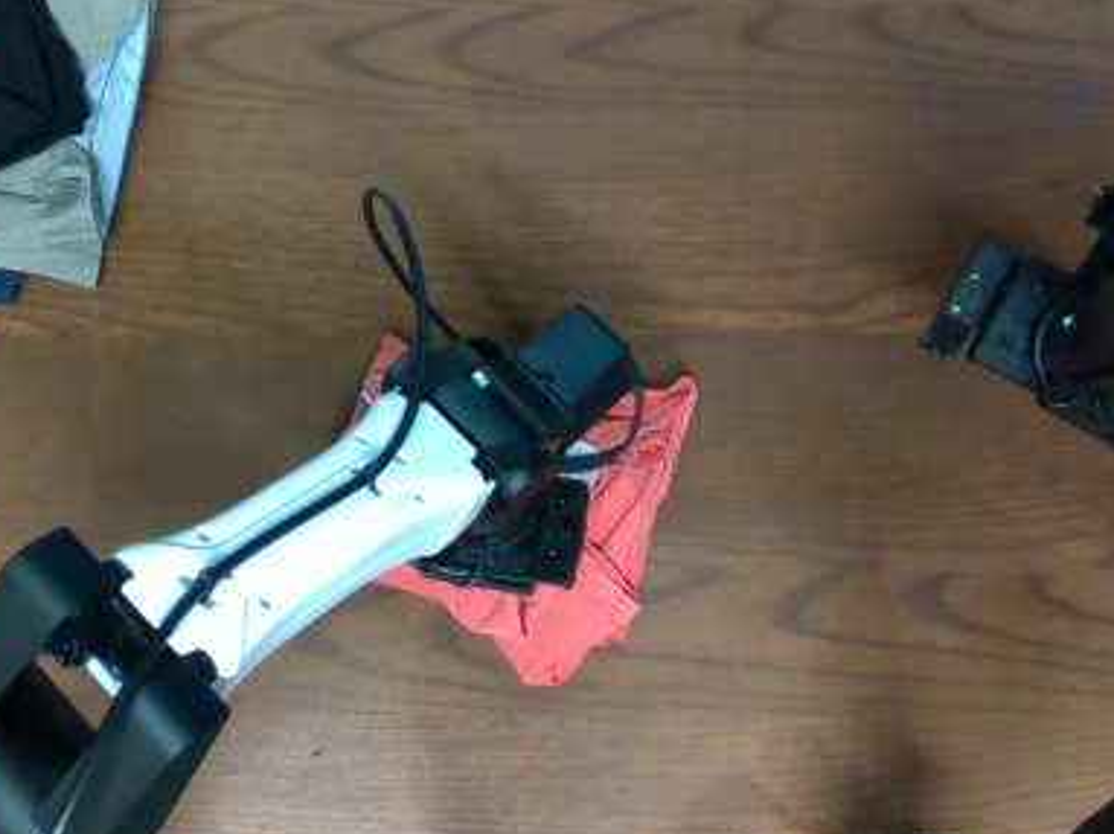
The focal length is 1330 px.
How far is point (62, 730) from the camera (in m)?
0.481
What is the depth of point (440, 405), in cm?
58.2
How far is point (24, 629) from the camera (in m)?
0.450
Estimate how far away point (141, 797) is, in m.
0.435
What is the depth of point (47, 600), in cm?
44.7
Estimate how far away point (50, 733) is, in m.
0.478
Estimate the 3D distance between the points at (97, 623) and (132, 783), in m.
0.064
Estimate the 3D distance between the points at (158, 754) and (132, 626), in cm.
4.9
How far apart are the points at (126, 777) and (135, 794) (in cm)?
0.6
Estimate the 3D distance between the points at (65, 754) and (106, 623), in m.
0.050
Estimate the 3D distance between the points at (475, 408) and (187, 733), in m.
0.218
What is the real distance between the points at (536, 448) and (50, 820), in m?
0.258
